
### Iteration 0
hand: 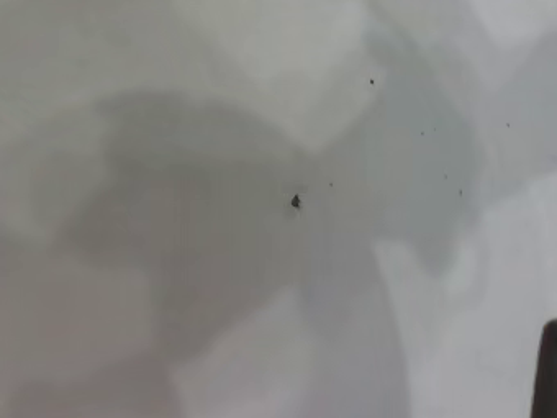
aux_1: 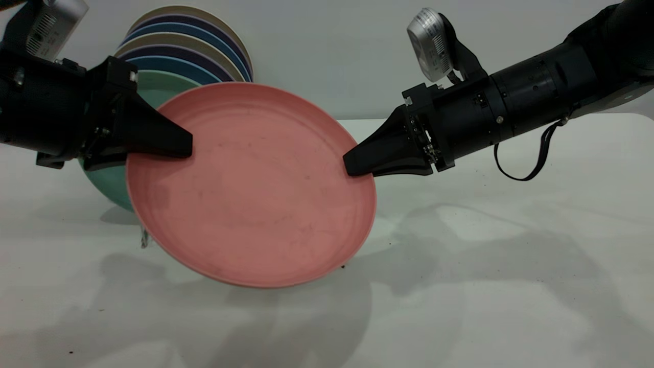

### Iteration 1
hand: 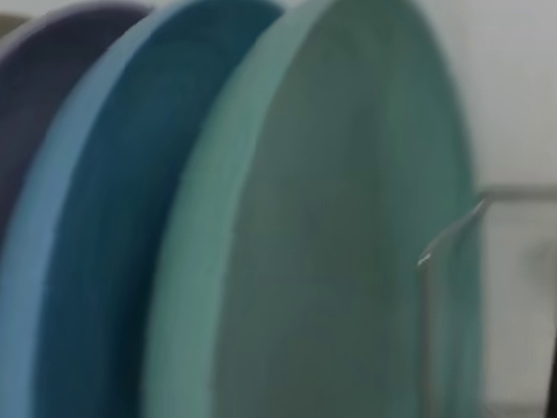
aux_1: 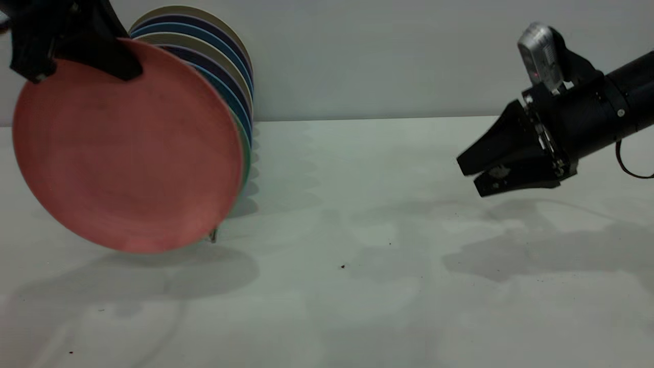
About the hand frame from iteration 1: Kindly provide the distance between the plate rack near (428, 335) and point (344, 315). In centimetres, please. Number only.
6.8
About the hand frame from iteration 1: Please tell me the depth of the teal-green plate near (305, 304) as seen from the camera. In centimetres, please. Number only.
25.8
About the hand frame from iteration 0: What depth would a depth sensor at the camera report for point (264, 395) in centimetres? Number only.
33.0
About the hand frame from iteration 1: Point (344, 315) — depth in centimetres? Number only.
28.3
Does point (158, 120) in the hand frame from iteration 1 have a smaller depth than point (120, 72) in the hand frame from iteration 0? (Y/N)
Y
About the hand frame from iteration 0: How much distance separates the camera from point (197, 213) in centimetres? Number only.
32.8
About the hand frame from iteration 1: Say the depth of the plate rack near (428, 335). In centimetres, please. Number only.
34.1
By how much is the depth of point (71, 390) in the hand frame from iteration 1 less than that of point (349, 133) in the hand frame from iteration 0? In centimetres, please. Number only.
17.6
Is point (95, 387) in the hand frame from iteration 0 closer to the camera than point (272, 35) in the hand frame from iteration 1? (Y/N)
N
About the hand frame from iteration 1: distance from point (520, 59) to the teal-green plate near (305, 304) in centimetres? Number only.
14.9
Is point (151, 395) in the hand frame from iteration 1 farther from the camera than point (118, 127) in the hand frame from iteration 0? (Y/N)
N
